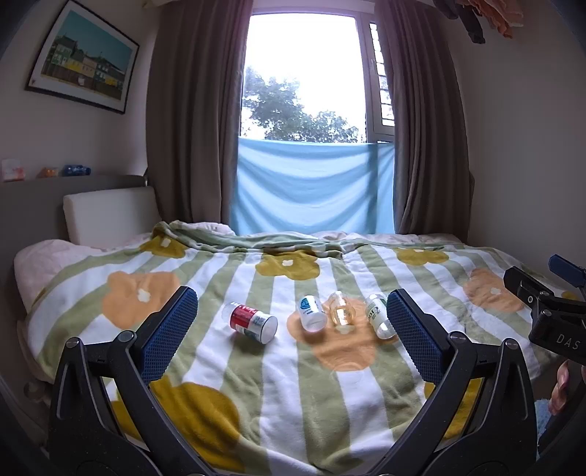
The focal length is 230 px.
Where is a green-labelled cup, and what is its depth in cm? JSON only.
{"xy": [378, 315], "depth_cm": 45.0}
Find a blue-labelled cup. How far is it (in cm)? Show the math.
Pixel: (311, 313)
Endpoints: (300, 317), (322, 310)
Span in the image = √((322 - 300)² + (317 - 310)²) = 23 px
Real span ≈ 5.3 cm
Depth = focal length × real span / span in the image = 230 × 5.3 / 23 = 53.0 cm
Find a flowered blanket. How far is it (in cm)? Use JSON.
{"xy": [256, 395], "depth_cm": 29.8}
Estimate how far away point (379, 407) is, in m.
0.26
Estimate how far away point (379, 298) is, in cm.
50.2
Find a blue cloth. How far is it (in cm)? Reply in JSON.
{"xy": [311, 186], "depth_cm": 143.1}
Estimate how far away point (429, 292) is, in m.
0.61
